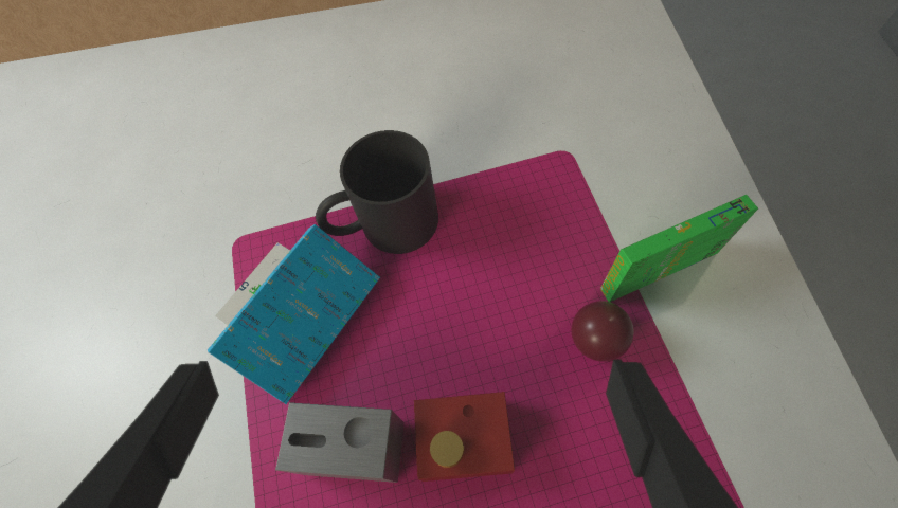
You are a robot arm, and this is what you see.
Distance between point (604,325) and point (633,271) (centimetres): 5.2 cm
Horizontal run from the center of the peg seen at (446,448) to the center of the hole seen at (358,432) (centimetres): 6.6 cm
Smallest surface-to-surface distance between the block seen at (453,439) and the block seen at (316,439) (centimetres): 1.4 cm
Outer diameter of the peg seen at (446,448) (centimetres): 2.5 cm
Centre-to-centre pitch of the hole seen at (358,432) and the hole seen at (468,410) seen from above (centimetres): 8.4 cm
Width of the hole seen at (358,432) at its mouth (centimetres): 2.2 cm
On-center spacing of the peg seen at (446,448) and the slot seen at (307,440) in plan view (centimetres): 10.4 cm
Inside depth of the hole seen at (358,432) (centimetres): 0.5 cm
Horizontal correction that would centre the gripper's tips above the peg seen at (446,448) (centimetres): 1.2 cm
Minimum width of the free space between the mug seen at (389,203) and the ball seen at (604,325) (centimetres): 16.4 cm
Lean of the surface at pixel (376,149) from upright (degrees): 0°
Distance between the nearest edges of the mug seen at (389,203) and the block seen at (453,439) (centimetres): 15.5 cm
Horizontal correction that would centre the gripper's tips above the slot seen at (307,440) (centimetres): 11.4 cm
